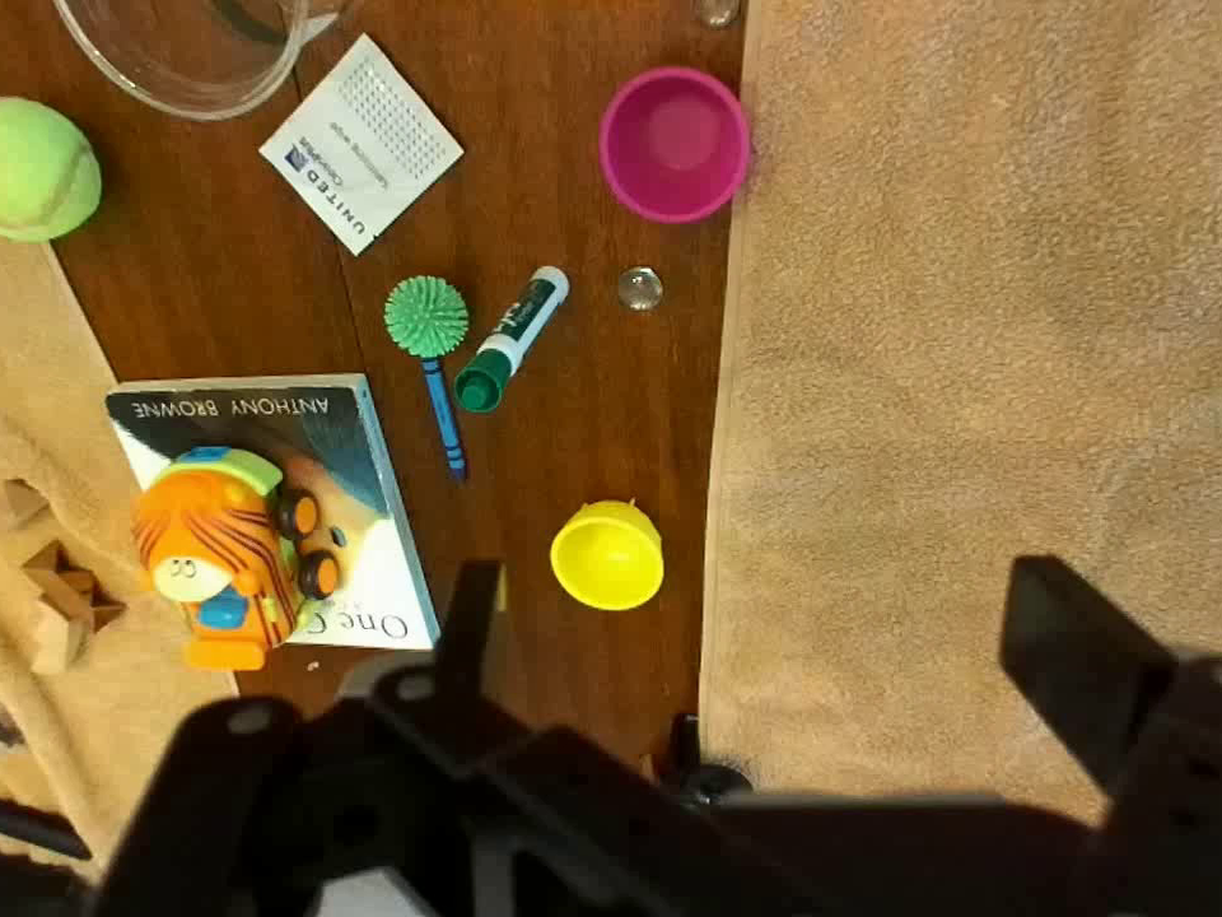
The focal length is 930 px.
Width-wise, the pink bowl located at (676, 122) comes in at 2.4 inches.
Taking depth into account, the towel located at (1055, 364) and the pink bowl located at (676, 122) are 7.8 inches apart.
